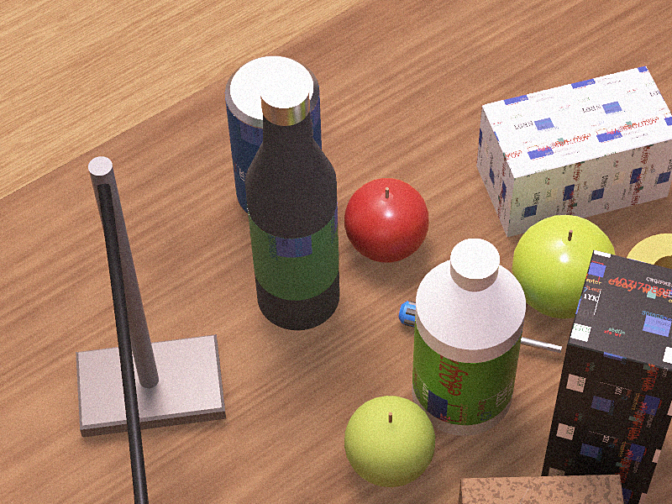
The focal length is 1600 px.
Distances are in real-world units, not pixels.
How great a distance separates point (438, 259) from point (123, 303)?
0.32 meters

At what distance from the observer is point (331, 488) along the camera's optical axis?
1071mm

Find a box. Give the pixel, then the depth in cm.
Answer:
(576, 149), 113.5 cm

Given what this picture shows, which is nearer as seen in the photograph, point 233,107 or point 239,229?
point 233,107

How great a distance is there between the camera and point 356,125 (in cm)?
124.6

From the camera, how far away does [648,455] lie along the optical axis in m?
0.98

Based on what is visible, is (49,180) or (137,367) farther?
(49,180)

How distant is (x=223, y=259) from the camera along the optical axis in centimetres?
117.7

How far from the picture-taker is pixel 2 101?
7.471ft

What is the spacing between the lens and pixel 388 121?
4.095 ft

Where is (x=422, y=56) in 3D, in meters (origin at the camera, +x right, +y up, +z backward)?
(0.069, 0.157, -1.285)

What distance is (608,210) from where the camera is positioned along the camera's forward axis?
1193 mm

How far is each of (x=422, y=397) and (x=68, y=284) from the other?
28.0cm

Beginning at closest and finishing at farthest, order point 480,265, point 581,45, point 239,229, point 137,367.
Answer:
point 480,265
point 137,367
point 239,229
point 581,45

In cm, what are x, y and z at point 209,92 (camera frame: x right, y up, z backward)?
(-10.0, 12.6, -126.8)

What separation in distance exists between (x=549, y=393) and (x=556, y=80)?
28.5 cm

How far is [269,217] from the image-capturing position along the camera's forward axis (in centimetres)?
103.3

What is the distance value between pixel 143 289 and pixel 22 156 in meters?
1.11
